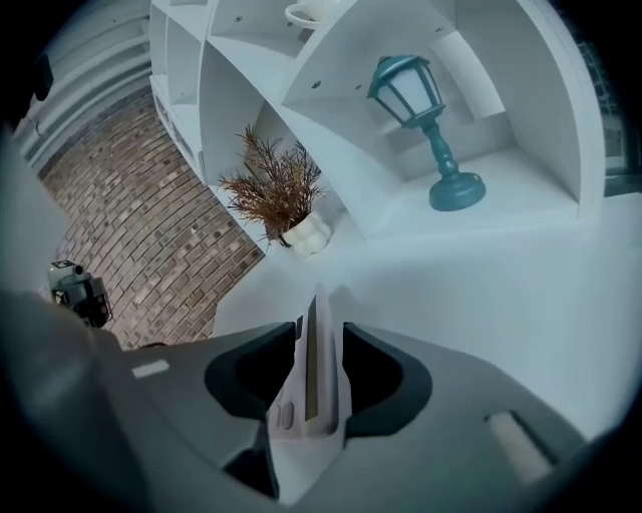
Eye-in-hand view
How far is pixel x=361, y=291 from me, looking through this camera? ~17 cm.
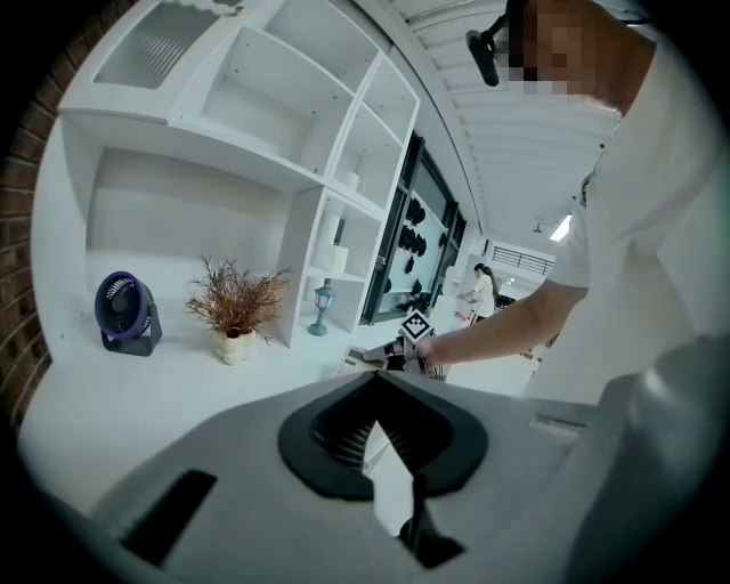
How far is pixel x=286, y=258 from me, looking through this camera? ~56 cm.
